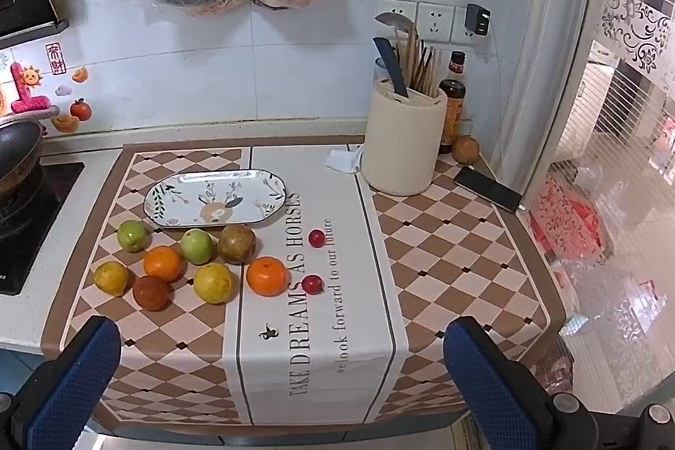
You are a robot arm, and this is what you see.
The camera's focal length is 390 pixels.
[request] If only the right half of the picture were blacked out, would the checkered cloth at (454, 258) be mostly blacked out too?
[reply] Yes.
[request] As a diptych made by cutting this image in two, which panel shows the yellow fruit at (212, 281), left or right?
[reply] Left.
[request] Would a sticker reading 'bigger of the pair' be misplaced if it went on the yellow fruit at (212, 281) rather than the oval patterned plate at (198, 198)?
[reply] Yes.
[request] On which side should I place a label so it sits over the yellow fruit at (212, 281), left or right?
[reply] Left.
